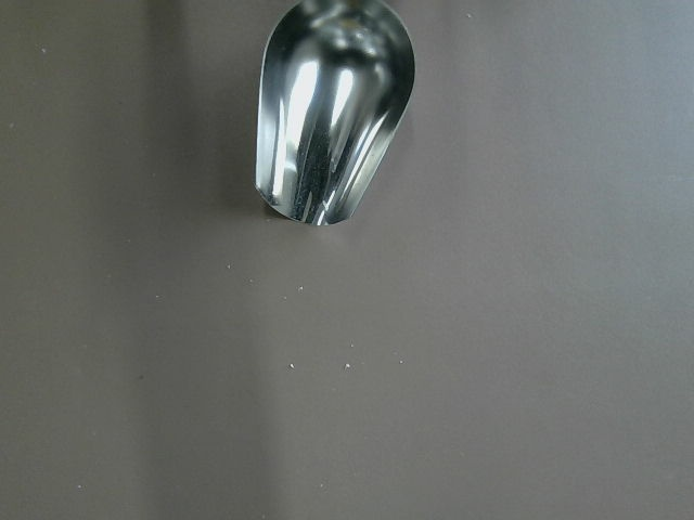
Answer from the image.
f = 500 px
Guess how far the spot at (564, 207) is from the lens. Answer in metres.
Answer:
about 0.358 metres
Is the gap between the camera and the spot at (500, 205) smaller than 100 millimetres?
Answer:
no
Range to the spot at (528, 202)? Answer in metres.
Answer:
about 0.358 metres
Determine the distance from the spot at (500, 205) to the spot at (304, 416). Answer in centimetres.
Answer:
about 20.5 centimetres
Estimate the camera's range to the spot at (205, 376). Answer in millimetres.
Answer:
about 354 millimetres
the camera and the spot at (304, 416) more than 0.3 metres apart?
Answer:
yes
